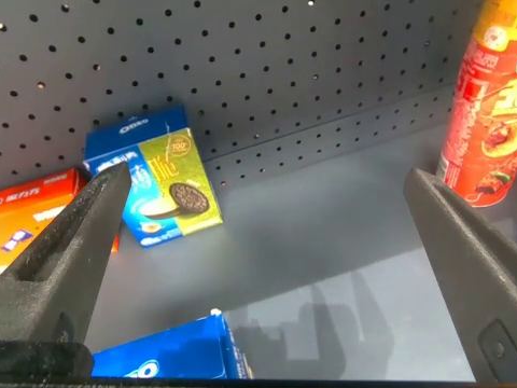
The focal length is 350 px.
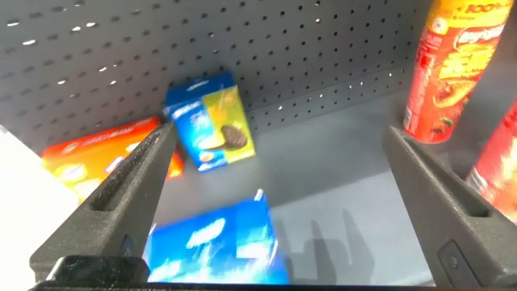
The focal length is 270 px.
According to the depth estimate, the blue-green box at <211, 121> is 38 cm from the camera.
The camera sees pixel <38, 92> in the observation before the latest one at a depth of 30 cm.
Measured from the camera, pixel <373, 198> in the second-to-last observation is 41 cm away.
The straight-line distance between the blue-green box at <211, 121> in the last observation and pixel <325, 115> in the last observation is 22 cm.
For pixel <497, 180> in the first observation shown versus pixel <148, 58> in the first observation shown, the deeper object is pixel <497, 180> in the first observation shown.
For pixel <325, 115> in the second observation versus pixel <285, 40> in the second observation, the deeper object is pixel <325, 115> in the second observation.
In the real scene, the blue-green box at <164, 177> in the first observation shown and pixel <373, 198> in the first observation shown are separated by 24 cm, point to point.
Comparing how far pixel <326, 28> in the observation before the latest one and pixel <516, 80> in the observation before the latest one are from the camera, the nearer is pixel <516, 80> in the observation before the latest one.
